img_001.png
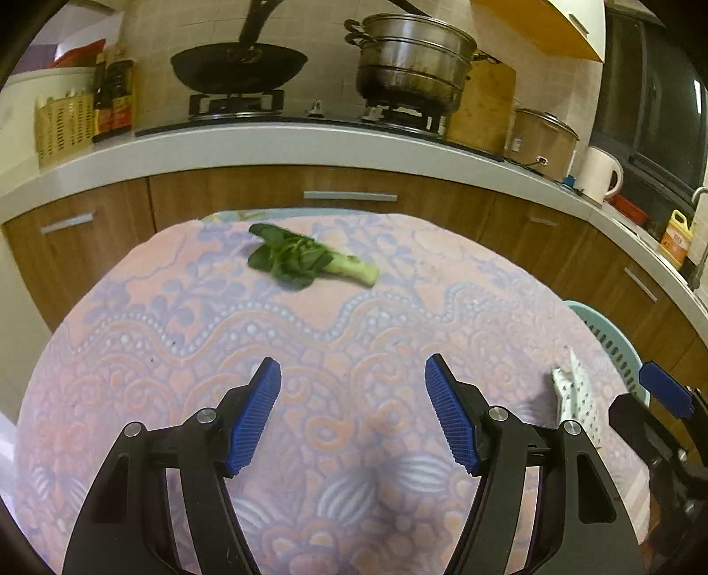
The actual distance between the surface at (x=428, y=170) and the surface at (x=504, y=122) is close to 89.7 cm.
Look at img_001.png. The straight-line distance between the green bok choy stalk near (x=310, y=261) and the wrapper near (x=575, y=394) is 22.7 cm.
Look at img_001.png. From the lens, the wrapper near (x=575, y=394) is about 13.4 cm away.
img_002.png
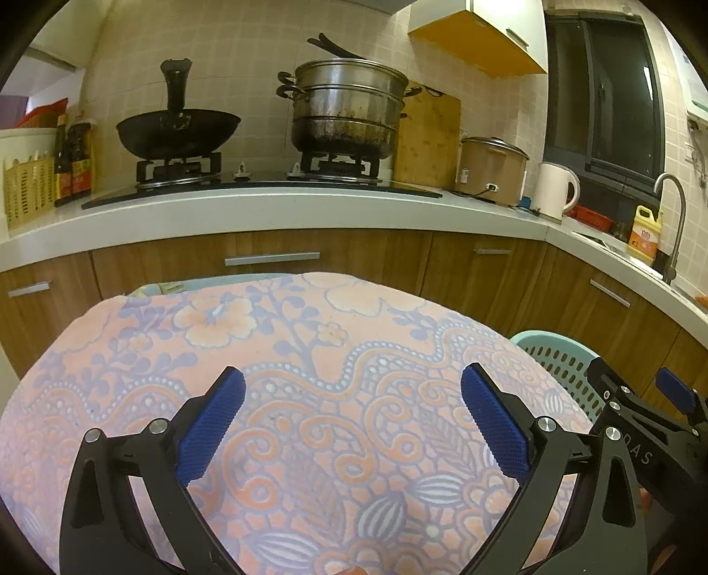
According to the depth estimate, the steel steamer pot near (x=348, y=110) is 50.6 cm from the camera.
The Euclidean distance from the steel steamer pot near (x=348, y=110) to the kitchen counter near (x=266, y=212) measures 35.4 cm.
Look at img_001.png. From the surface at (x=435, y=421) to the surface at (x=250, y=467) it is 10.9 cm.
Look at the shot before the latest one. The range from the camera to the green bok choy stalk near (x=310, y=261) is 21.2 cm.
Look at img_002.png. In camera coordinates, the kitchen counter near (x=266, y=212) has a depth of 34.3 cm.
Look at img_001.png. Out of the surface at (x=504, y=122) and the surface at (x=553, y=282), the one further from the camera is the surface at (x=504, y=122).
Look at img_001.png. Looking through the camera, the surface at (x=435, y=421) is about 14.6 cm away.
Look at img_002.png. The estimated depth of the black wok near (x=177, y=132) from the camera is 36.6 cm.
